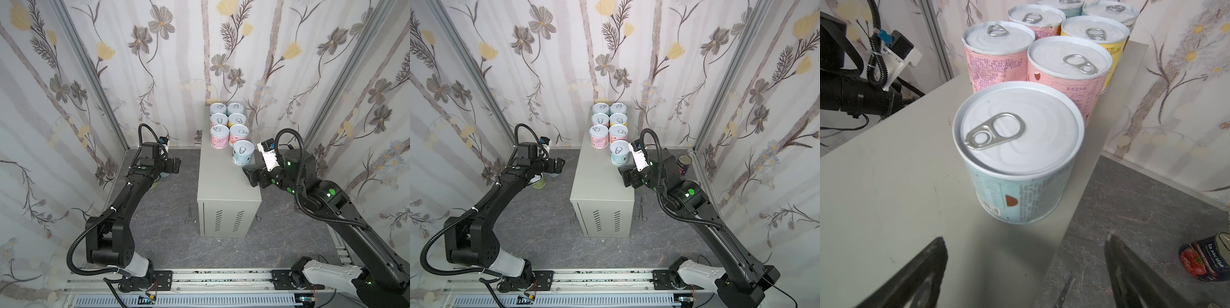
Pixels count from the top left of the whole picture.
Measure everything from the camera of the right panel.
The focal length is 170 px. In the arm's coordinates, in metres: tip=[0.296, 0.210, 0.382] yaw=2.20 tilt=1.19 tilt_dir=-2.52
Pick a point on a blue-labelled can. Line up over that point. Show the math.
Blue-labelled can: pixel (1019, 152)
Spot straight below the gripper: (1023, 257)
Error right in the image ≈ -0.002 m
Error up in the image ≈ 0.035 m
Image right, in the arm's axes = (cos(yaw), sin(yaw)) = (cos(2.20), sin(2.20)) = (-0.589, 0.808)
Image up, in the arm's axes = (-sin(yaw), cos(yaw)) = (-0.808, -0.589)
Move = error right × image right + error up × image up = -0.002 × (-0.589, 0.808) + 0.035 × (-0.808, -0.589) = (-0.027, -0.022) m
New position = tip + move = (0.296, 0.210) + (-0.027, -0.022) = (0.269, 0.188) m
Length of the move = √((-0.027)² + (-0.022)²) = 0.035 m
Lined up before moving (within 0.02 m)? 0.035 ≥ 0.02, so no
